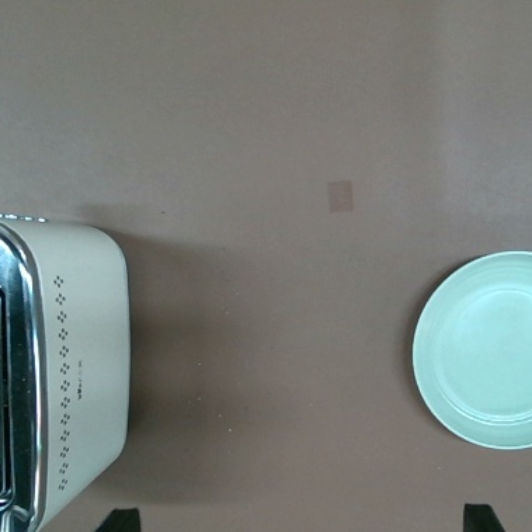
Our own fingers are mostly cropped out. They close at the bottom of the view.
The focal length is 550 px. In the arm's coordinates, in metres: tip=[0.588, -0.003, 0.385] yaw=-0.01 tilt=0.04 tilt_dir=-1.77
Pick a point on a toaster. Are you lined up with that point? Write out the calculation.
Toaster: pixel (9, 306)
Where the gripper would land: (333, 326)
Error right in the picture: about -0.214 m
Error up in the picture: about 0.045 m
Picture right, in the arm's axes = (cos(yaw), sin(yaw)) = (cos(-0.01), sin(-0.01)) = (1.000, -0.010)
Picture up, in the arm's axes = (-sin(yaw), cos(yaw)) = (0.010, 1.000)
Move = error right * picture right + error up * picture up = -0.214 * (1.000, -0.010) + 0.045 * (0.010, 1.000) = (-0.214, 0.047) m
New position = tip + move = (0.588, -0.003) + (-0.214, 0.047) = (0.374, 0.044) m
Length of the move = sqrt((-0.214)^2 + 0.047^2) = 0.219 m
Lined up (within 0.02 m)? 0.219 >= 0.02, so no
